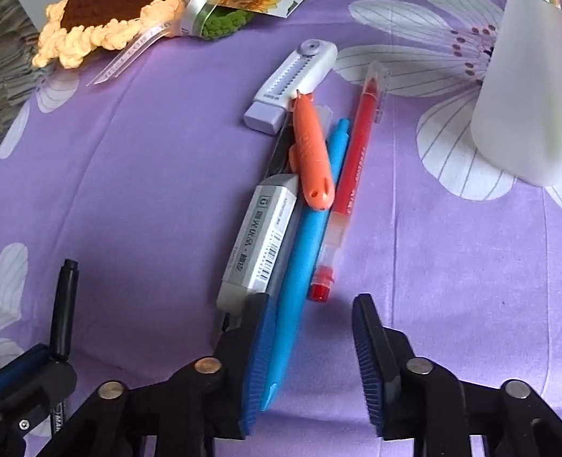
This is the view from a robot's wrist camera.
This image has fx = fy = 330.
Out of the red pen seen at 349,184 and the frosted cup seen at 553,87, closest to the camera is the frosted cup.
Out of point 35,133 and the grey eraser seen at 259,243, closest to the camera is the grey eraser seen at 259,243.
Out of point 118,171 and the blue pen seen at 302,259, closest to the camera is the blue pen seen at 302,259.
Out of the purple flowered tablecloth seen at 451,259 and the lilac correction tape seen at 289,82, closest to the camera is the purple flowered tablecloth.
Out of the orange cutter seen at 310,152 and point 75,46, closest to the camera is the orange cutter seen at 310,152.
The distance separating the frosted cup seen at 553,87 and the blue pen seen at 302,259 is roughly 13 cm.
